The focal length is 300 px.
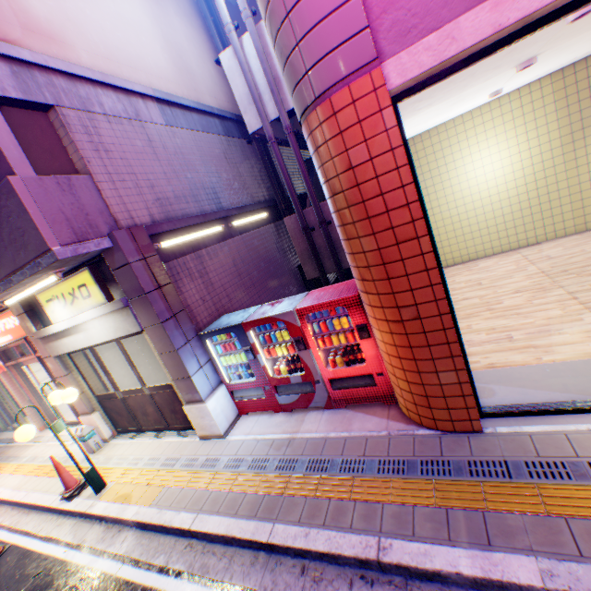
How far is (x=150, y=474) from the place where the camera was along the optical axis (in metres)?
5.77

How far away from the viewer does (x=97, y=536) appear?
5.07m

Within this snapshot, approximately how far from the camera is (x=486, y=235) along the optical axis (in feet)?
31.2

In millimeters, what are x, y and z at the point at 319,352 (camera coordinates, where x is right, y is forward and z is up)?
(419, 5262, -1011)

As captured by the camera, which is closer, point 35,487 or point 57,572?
point 57,572

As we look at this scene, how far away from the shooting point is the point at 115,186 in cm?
537

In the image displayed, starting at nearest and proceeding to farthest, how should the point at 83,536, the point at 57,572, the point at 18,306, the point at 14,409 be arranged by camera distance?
the point at 57,572 < the point at 83,536 < the point at 18,306 < the point at 14,409

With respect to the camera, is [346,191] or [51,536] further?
[51,536]

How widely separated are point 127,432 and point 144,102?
7944 millimetres

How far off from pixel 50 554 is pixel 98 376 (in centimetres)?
379

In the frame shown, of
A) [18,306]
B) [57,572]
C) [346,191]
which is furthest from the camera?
[18,306]

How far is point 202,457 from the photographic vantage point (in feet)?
18.5

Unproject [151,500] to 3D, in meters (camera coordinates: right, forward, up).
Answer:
(-2.47, 5.09, -3.52)

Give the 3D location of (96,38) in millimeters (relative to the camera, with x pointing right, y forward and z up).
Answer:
(-3896, 5785, 5035)

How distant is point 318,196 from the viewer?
12.4 m

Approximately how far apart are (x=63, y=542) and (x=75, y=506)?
0.58 metres

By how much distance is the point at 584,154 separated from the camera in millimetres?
8031

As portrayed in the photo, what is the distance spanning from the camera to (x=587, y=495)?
112 inches

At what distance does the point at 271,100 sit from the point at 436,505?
9.20m

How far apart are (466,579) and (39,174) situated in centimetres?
867

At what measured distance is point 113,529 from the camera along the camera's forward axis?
16.6 ft

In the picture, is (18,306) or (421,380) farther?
(18,306)

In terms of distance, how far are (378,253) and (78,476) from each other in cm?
777
